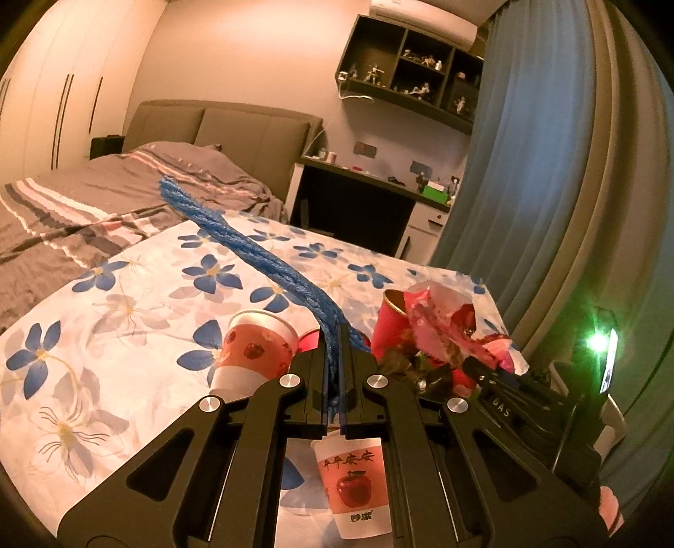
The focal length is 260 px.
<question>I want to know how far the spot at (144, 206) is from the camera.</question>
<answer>Around 77.2 centimetres</answer>
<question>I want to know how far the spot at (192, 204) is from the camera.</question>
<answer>Around 11.7 centimetres</answer>
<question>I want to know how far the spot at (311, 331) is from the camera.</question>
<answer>Around 24.6 centimetres</answer>
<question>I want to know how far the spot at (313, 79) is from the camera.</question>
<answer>Around 157.1 centimetres</answer>
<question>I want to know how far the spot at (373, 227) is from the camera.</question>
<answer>Around 159.9 centimetres</answer>
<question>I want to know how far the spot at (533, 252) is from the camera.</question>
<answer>Around 59.4 centimetres</answer>
